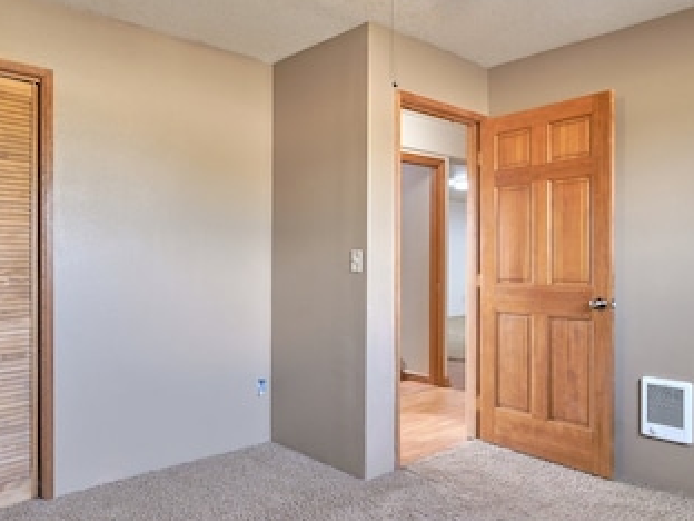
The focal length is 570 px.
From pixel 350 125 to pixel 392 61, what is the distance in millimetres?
444

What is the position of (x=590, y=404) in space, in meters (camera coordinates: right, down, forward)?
(1.34, 0.81, 3.33)

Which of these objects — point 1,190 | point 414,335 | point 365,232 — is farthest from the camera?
point 414,335

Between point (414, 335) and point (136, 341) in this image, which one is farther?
point (414, 335)

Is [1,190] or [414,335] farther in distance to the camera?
[414,335]

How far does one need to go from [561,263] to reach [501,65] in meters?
1.39

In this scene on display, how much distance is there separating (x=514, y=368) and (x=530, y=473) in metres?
0.65

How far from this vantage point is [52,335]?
109 inches

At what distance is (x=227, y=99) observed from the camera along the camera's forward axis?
3.55 m

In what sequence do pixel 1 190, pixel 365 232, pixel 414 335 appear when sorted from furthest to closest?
pixel 414 335 → pixel 365 232 → pixel 1 190

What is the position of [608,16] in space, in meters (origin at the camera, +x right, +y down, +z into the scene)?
(1.35, -1.28, 3.20)

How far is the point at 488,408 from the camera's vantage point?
386 cm

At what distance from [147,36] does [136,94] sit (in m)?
0.34

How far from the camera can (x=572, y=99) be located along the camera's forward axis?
3493mm

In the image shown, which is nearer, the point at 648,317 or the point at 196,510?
the point at 196,510

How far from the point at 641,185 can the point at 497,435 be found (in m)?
1.73

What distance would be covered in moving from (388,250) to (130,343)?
154cm

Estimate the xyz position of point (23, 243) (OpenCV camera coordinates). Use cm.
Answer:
(-162, -8, 271)

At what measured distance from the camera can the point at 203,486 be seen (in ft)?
9.69

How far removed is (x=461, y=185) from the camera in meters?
9.04

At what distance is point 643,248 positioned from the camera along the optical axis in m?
3.30

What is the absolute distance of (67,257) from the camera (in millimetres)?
2838

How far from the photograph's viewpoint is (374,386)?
3188 millimetres
